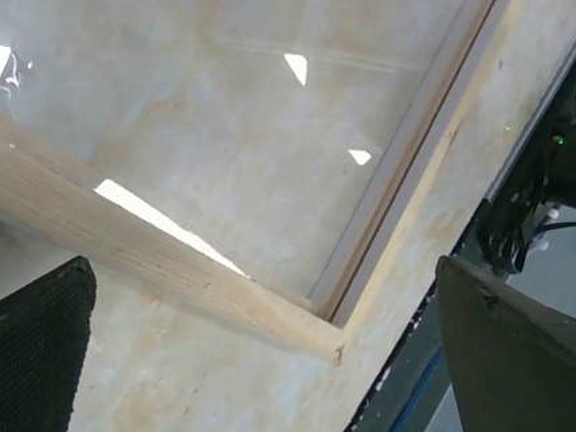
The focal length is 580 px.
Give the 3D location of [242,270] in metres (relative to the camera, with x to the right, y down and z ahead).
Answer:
(-0.018, 0.021, 0.223)

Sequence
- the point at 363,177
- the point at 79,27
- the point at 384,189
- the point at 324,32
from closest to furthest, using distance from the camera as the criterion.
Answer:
1. the point at 79,27
2. the point at 324,32
3. the point at 363,177
4. the point at 384,189

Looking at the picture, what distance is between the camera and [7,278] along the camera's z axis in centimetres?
14.7

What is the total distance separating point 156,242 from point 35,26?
0.247ft

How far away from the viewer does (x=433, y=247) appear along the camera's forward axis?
1.191 ft

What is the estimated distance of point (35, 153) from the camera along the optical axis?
14.1cm

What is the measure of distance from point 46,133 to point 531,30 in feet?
1.08

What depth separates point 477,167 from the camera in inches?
14.86

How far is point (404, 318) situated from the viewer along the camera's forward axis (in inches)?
14.47

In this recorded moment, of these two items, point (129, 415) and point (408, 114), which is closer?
point (129, 415)

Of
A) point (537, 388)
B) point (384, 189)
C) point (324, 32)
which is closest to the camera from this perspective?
point (537, 388)

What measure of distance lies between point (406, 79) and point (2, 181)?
192mm

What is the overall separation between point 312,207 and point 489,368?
13.7cm

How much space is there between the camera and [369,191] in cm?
27.9

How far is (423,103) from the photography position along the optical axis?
0.29 meters

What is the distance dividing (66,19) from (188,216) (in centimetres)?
7.6

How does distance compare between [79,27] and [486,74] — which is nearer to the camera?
[79,27]

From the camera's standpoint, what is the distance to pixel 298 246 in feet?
0.81

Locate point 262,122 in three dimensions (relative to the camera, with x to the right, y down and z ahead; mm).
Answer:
(-9, -33, 203)

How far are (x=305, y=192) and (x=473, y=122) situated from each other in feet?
0.52

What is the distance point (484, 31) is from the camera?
1.034 ft

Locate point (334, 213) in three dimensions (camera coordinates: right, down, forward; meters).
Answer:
(0.021, -0.001, 0.260)

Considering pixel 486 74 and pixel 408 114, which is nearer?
pixel 408 114
